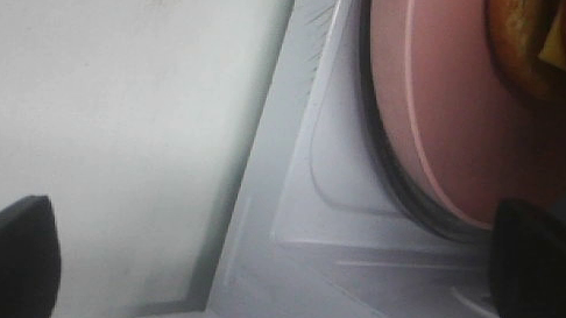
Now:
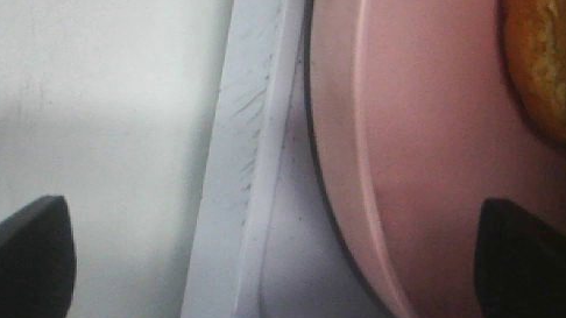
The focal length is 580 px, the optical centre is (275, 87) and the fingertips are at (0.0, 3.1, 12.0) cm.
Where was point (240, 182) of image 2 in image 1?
[309, 66]
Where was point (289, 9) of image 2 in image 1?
out of view
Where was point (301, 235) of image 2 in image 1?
[340, 114]
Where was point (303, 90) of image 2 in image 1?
[357, 13]
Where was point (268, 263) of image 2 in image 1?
[319, 125]
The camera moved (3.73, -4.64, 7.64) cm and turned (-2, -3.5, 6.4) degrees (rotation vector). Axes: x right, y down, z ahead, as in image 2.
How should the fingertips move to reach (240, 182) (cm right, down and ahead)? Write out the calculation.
Same point in image 1: (309, 66)
Lens distortion: small
Corrected for the turn = (309, 66) rotated by (2, 3.5, -6.4) degrees = (341, 40)
Disparity in y = 40 − 182 = -142 px
Pixels from centre = 40 − 87 = -47 px
Depth = (focal length × move down − pixels from centre × move ahead) / disparity = (580 × (-4.64) − (-47) × 7.64) / (-142) = (-2691.2 − (-359.08)) / (-142) = -2332.12 / (-142) = 16.4 cm
Right of the camera = (x − centre x) × depth / focal length = (240 − 275) × 16.4 / 580 = -1.0 cm
Down from the camera = (y − centre y) × depth / focal length = (182 − 87) × 16.4 / 580 = 2.7 cm
Offset = (right, down, depth) − fingertips = (-1.0, 2.7, 16.4) − (0.0, 3.1, 12.0) = (-1.0, -0.4, 4.4) cm
Between the fingers? no
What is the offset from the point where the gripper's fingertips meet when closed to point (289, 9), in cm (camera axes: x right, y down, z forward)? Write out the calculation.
Same point in image 1: out of view, so can't triangulate
Estimated depth ≈ 16.0 cm
Right of the camera = (x − centre x) × depth / focal length = (289 − 275) × 16.0 / 580 = 0.4 cm
Down from the camera = (y − centre y) × depth / focal length = (9 − 87) × 16.0 / 580 = -2.2 cm
Offset = (right, down, depth) − fingertips = (0.4, -2.2, 16.0) − (0.0, 3.1, 12.0) = (0.4, -5.3, 4.0) cm
Between the fingers? no
